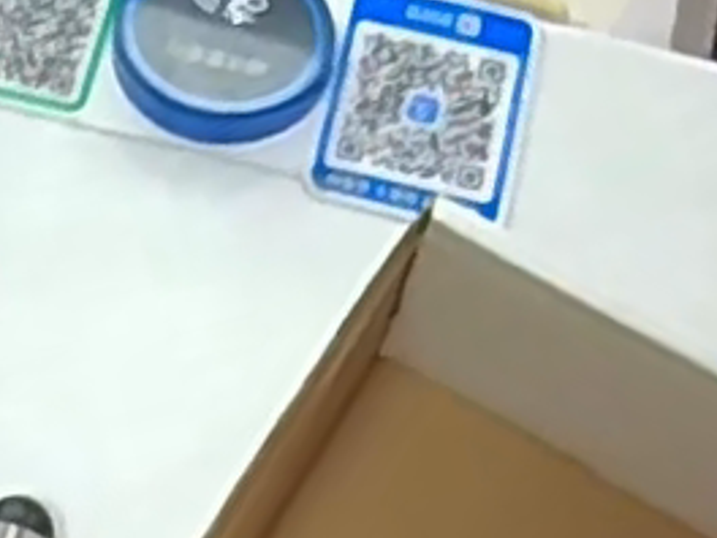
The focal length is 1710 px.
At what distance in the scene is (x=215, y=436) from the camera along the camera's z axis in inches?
22.37

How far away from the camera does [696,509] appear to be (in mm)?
548

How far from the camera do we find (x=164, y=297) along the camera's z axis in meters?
0.58

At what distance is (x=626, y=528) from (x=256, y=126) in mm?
183

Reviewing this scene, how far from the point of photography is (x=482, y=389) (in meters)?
0.55

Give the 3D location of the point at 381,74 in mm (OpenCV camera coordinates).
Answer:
(8, -69, 613)

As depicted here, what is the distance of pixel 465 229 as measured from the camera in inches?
19.12

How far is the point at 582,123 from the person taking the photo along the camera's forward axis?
1.995ft

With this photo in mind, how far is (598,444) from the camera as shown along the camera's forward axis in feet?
1.80

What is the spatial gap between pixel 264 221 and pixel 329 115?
0.04 m

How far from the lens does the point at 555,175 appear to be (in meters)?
0.60

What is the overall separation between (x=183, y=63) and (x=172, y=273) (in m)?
0.07

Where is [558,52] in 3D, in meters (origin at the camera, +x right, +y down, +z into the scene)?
(0.071, -0.077, 0.618)

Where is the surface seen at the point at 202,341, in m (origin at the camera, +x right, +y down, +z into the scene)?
(-0.053, 0.024, 0.580)

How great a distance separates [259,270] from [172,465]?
0.07 meters

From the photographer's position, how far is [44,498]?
21.74 inches

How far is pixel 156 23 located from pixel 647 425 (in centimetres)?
21.7
